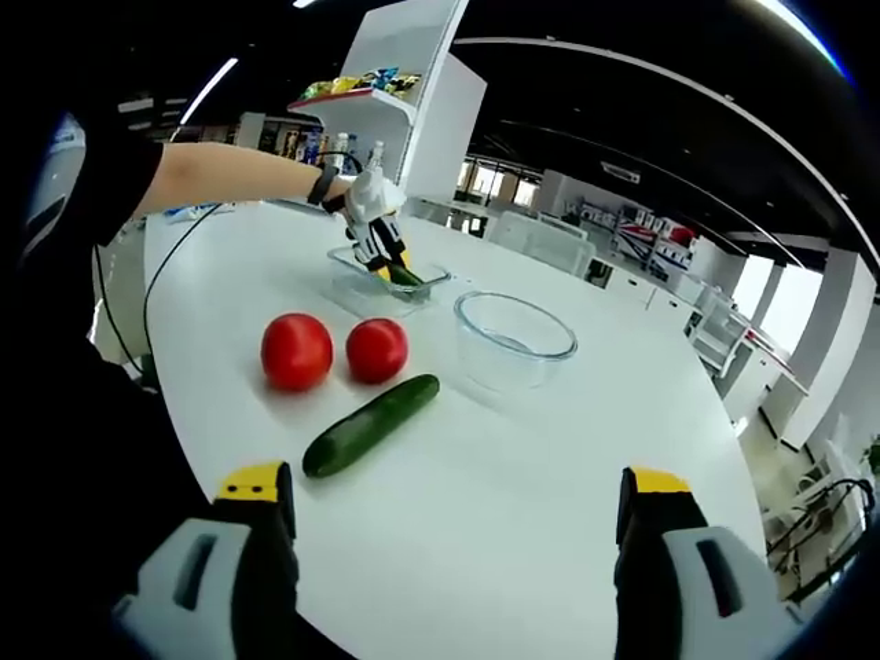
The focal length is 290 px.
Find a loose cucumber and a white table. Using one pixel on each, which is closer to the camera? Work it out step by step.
Loose cucumber: at (371, 425), depth ≈ 21.4 cm
White table: at (550, 468), depth ≈ 24.8 cm
Compare the depths: 21.4 < 24.8
Closer: loose cucumber
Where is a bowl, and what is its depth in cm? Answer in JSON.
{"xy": [516, 334], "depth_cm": 44.0}
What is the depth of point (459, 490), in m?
0.209
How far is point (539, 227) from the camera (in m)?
1.143
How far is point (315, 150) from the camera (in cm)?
98.5
